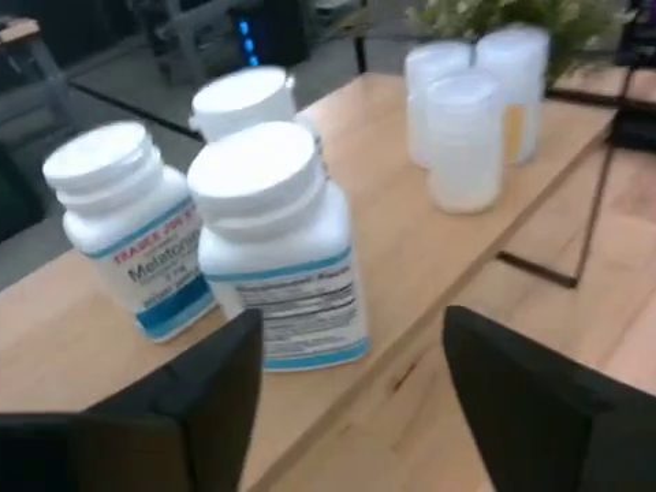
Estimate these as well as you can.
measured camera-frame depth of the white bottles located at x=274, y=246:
14 cm
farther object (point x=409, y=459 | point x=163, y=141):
point x=163, y=141
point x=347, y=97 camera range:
35 cm
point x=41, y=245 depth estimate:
233 cm
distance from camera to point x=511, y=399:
8 cm
